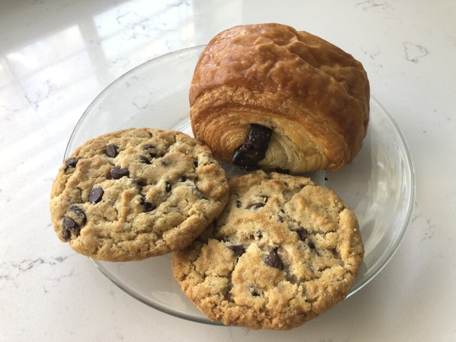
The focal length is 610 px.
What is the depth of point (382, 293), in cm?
31.4
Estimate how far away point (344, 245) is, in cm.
29.8
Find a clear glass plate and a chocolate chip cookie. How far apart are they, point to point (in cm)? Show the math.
Clear glass plate: pixel (353, 182), depth ≈ 34.8 cm
Chocolate chip cookie: pixel (273, 254), depth ≈ 29.1 cm
Offset across the image ≈ 6.0 cm
Depth offset = 34.8 - 29.1 = 5.7 cm
Total distance = sqrt(offset across the image^2 + depth offset^2) = sqrt(6.0^2 + 5.7^2) = 8.3 cm
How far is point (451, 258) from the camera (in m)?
0.326
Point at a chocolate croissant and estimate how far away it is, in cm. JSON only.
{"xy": [279, 100], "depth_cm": 31.2}
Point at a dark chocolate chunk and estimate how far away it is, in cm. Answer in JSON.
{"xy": [253, 147], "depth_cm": 33.6}
